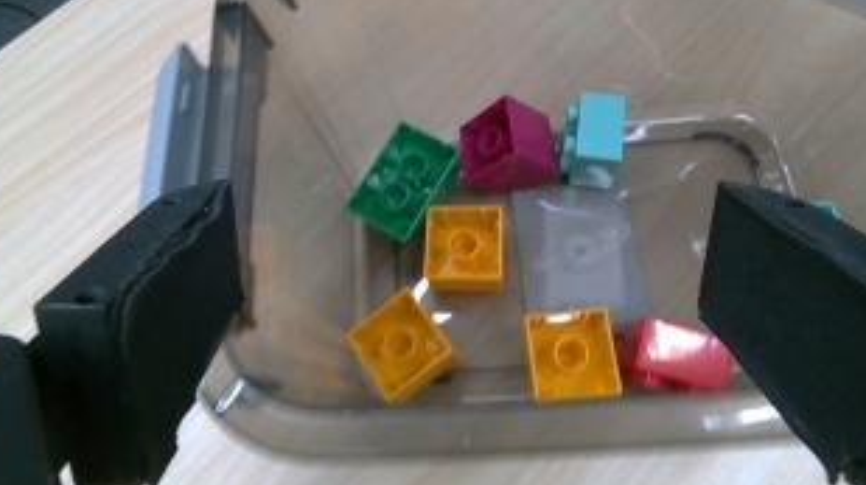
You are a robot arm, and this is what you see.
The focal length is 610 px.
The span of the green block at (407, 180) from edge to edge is 3 cm.
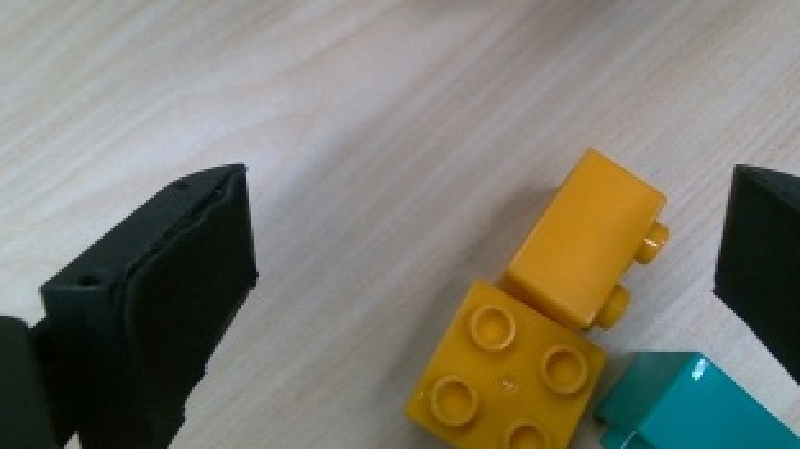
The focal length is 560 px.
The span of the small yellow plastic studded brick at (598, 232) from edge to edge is 2 cm.
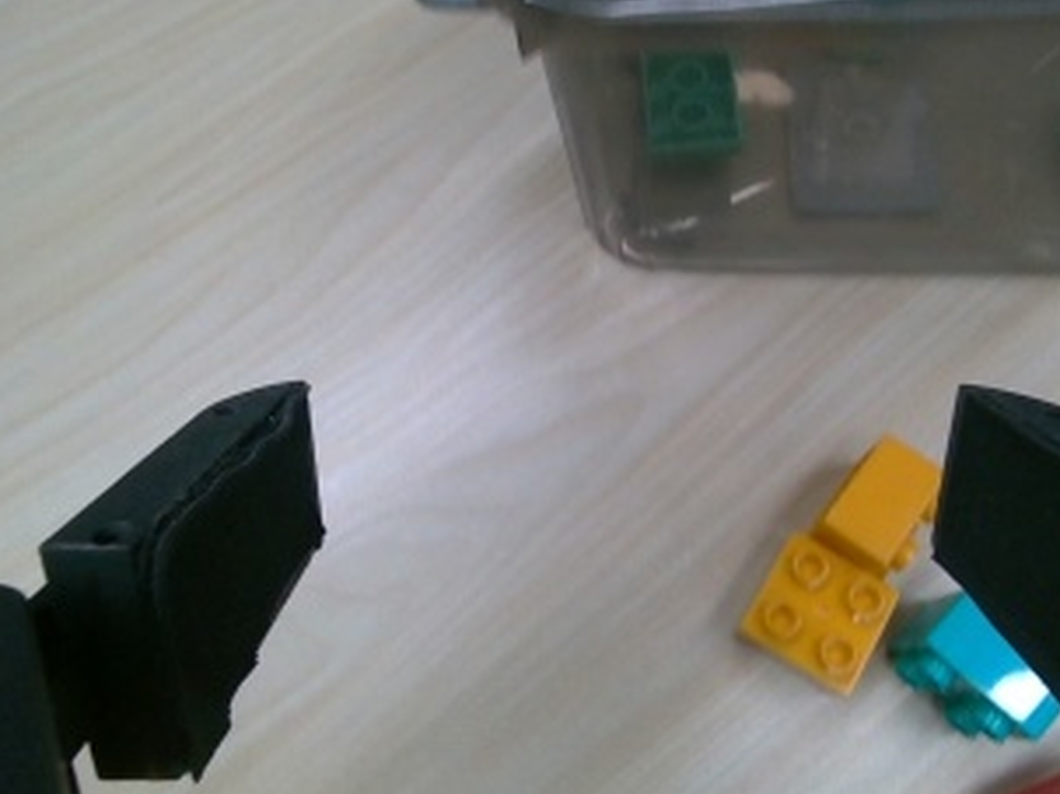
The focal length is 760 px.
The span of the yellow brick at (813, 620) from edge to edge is 3 cm.
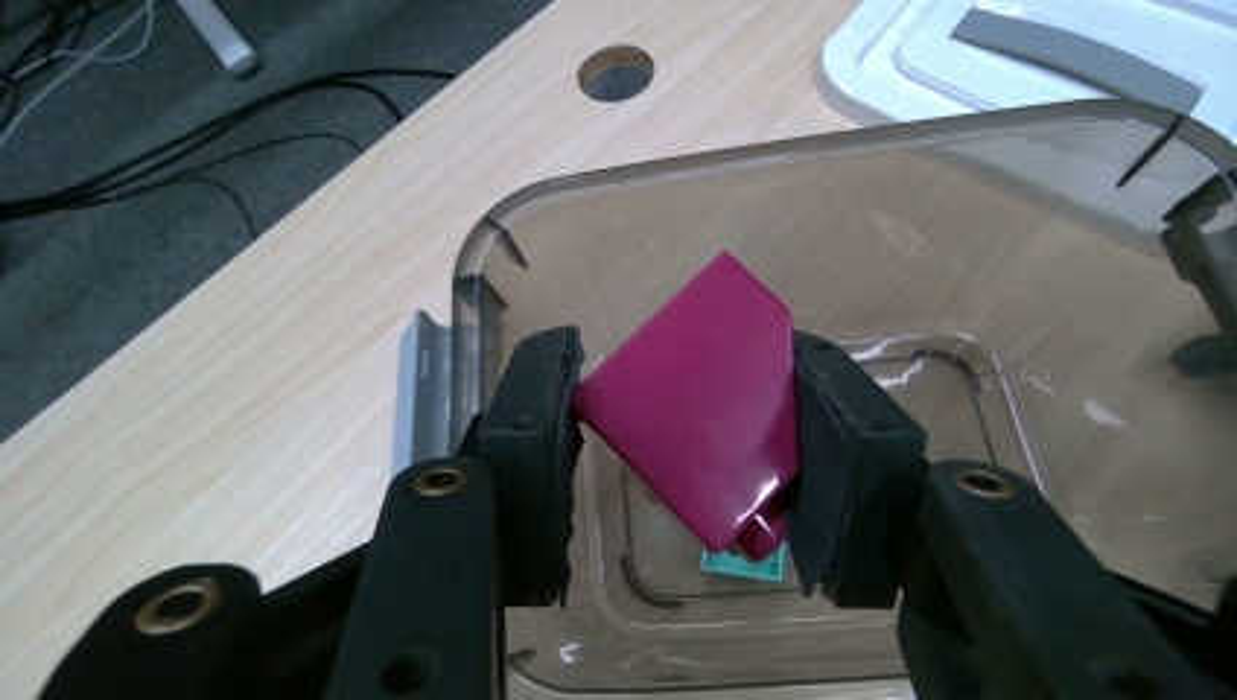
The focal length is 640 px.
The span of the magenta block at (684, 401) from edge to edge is 3 cm.
